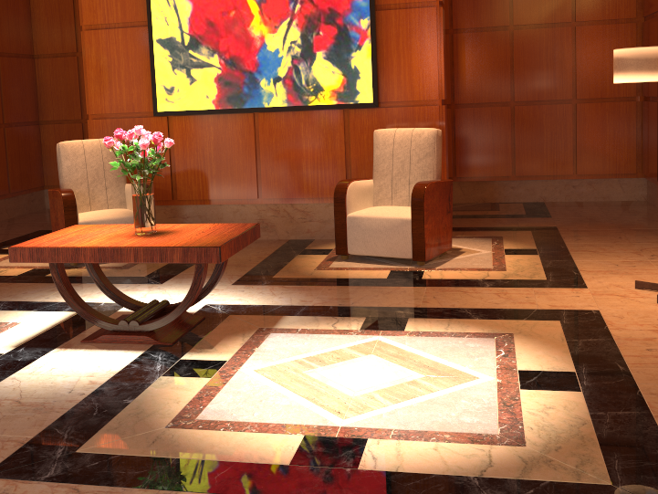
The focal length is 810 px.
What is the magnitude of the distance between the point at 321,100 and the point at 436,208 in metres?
1.51

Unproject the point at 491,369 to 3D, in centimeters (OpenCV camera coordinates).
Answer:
(72, 54, 369)

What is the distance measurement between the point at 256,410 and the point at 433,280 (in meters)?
2.35

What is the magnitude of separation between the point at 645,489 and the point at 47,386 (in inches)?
98.0

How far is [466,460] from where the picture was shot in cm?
282

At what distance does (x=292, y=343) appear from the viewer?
416 centimetres

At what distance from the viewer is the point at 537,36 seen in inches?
332

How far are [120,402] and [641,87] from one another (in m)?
6.83

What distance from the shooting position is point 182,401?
135 inches

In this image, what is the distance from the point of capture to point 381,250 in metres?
5.96

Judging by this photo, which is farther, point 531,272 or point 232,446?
point 531,272

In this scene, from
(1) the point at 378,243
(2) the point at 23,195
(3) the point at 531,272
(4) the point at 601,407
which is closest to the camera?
(4) the point at 601,407

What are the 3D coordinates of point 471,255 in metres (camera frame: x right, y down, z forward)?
(1.07, 0.06, 6.17)

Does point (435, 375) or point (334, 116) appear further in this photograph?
point (334, 116)

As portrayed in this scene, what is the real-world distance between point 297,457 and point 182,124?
4.73 metres

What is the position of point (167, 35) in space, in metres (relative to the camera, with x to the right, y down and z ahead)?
(-1.41, -1.84, 6.89)

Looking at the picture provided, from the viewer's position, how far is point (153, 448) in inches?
117

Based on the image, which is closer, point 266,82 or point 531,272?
point 531,272

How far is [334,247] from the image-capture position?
21.9 ft

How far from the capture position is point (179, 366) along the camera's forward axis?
3.87m

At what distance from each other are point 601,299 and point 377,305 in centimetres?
130

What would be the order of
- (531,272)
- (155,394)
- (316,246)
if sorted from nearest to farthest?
(155,394) < (531,272) < (316,246)

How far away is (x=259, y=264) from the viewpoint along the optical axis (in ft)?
20.1
